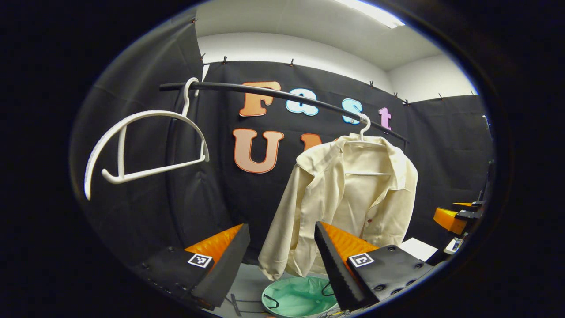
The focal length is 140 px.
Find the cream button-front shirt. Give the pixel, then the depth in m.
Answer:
[348,199], 0.383 m

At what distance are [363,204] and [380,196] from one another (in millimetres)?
67

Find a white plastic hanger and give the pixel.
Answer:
(364, 130)

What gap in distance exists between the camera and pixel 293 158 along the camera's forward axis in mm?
949

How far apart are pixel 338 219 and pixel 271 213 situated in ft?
2.268

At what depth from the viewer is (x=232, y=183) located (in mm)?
977

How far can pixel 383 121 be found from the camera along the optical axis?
3.312 ft

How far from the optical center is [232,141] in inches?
36.46

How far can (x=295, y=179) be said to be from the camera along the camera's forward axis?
419 mm

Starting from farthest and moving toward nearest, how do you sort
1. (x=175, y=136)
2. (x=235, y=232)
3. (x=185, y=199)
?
(x=185, y=199) → (x=175, y=136) → (x=235, y=232)

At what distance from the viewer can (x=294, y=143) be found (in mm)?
942

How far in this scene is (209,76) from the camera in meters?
0.811

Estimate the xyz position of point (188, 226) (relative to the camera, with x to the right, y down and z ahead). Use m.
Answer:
(-0.610, 0.487, 0.669)

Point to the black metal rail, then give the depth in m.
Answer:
(283,95), 0.275 m

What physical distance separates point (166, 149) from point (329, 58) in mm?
1570

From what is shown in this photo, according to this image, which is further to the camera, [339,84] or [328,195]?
[339,84]

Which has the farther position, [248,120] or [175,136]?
[248,120]

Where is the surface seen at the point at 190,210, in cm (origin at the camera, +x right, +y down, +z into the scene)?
(-60.1, 37.3, 72.7)

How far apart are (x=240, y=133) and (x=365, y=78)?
4.520ft

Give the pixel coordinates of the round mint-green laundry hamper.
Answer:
(299, 297)

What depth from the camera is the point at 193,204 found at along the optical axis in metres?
0.771
